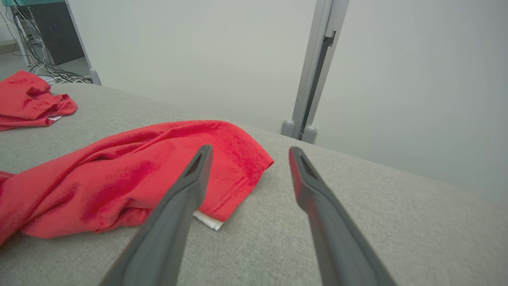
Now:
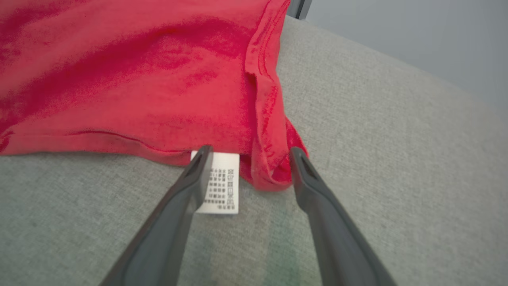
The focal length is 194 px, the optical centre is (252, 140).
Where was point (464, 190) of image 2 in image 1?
out of view
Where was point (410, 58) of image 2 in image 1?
[419, 151]
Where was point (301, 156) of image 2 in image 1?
on the gripper
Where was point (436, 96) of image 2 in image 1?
[464, 224]
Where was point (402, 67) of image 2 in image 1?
[421, 190]
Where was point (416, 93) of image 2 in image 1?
[445, 225]
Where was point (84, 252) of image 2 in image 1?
out of view
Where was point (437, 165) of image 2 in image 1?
out of view
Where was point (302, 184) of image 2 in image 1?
on the gripper
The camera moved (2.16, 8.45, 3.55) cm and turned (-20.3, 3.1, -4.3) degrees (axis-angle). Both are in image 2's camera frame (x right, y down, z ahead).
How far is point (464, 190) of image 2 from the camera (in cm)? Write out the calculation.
Match in image 1: out of view, so can't triangulate
Depth ≈ 14.4 cm
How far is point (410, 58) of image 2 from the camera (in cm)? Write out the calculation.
Match in image 1: (419, 151)
Lens distortion: too large to triangulate
Depth ≈ 45.8 cm
